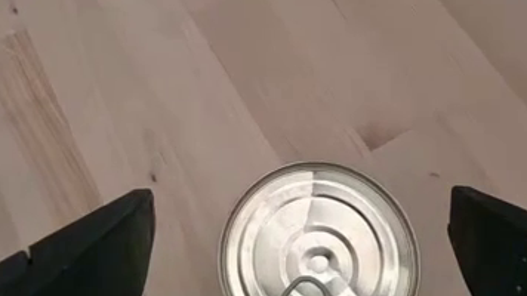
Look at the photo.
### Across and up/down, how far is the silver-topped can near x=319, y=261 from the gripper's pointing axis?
1.5 cm to the right / 7.2 cm down

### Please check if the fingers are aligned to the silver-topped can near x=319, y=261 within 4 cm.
No

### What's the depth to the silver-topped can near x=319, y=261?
21.0 cm

